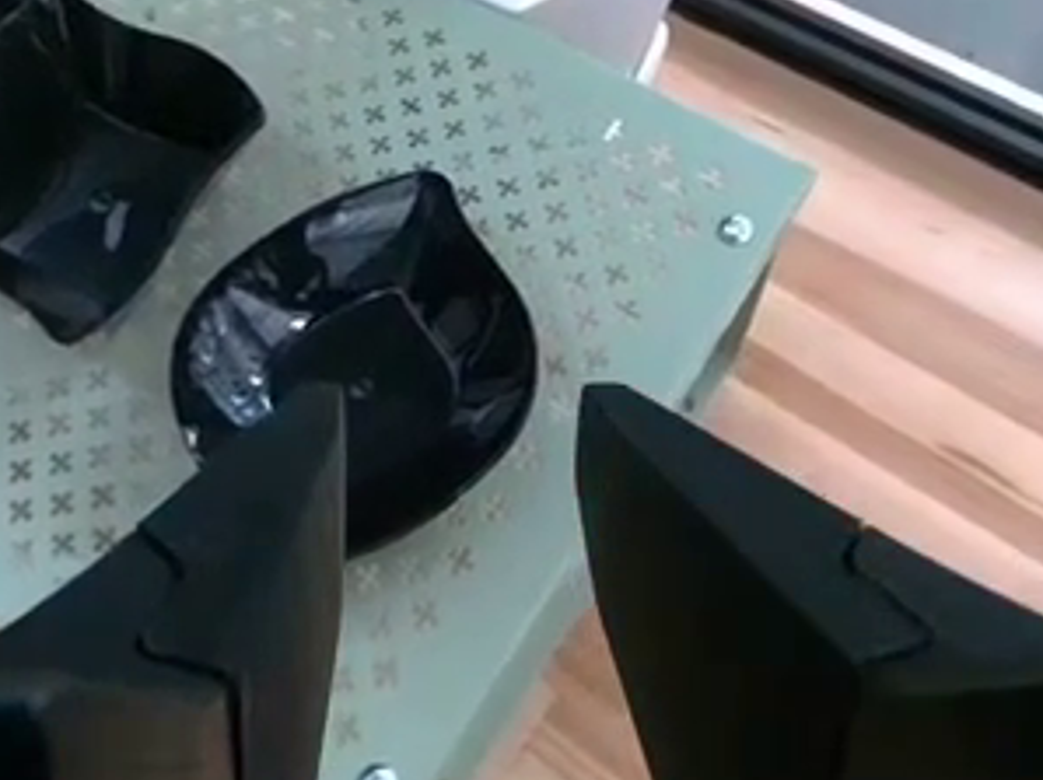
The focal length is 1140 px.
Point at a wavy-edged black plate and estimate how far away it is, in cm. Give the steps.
Position in the image: (365, 302)
Endpoints: (270, 232), (440, 509)
Size in pixels = sqrt((440 - 270)^2 + (509 - 232)^2) = 325 px
Physical size ≈ 8.2 cm
Depth = focal length * physical size / size in pixels = 1140 * 8.2 / 325 = 28.8 cm
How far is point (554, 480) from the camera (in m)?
0.289
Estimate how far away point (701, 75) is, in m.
0.509
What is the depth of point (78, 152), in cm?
34.5
